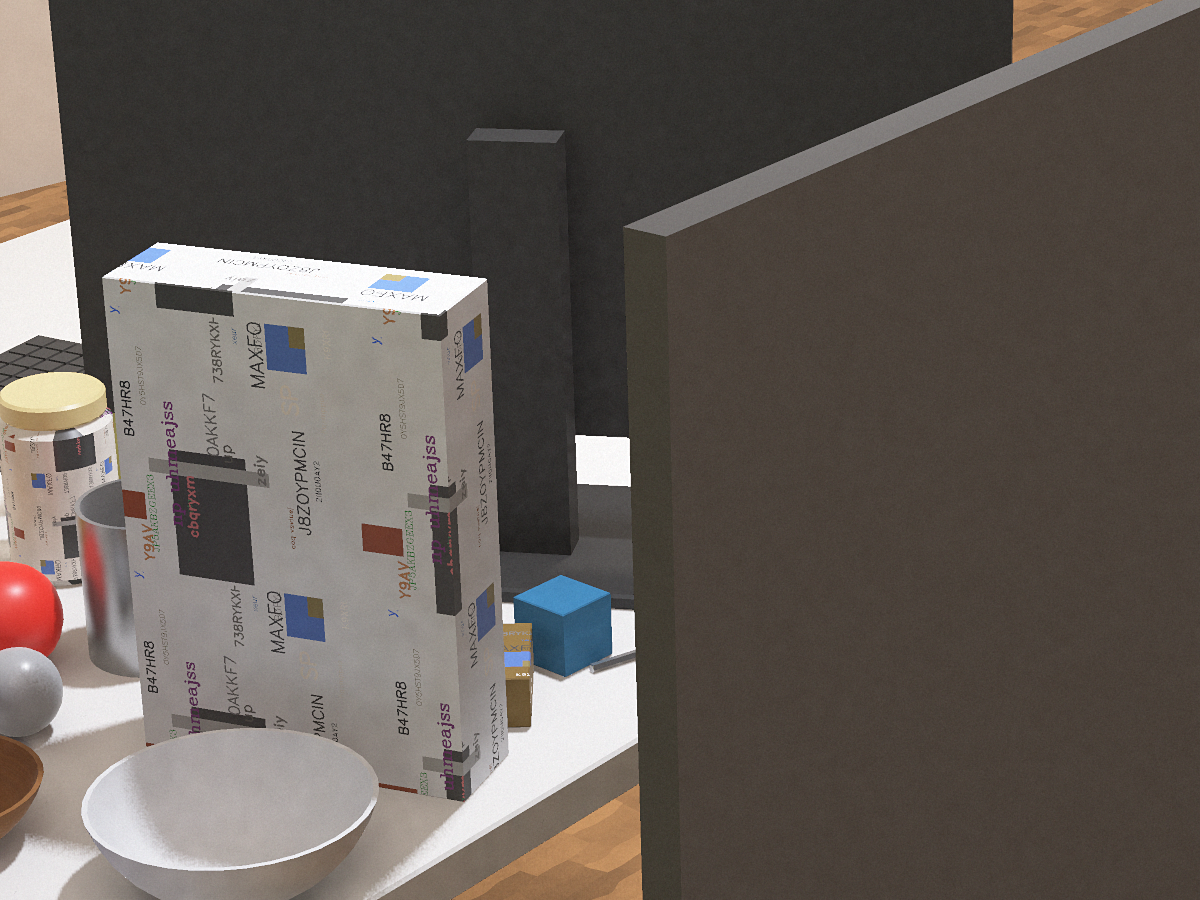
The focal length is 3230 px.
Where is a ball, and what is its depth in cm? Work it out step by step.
Location: (27, 691)
Opposite edges: (31, 649), (31, 734)
Span in pixels = 734 - 649 = 85 px
Actual span ≈ 4.8 cm
Depth = focal length * actual span / span in pixels = 3230 * 4.8 / 85 = 182.4 cm
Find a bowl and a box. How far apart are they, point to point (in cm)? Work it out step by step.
Bowl: at (231, 813), depth ≈ 173.0 cm
Box: at (313, 506), depth ≈ 172.4 cm
Offset across the image ≈ 17.0 cm
Depth offset = 173.0 - 172.4 = 0.6 cm
Straight-line distance = sqrt(offset across the image^2 + depth offset^2) = sqrt(17.0^2 + 0.6^2) = 17.0 cm
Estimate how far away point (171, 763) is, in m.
1.729
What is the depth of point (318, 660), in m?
1.760
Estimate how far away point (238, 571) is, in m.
1.759
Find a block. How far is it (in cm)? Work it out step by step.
Location: (566, 624)
Opposite edges: (549, 580), (589, 664)
Span in pixels = sqrt((589 - 549)^2 + (664 - 580)^2) = 93 px
Actual span ≈ 5.6 cm
Depth = focal length * actual span / span in pixels = 3230 * 5.6 / 93 = 194.5 cm
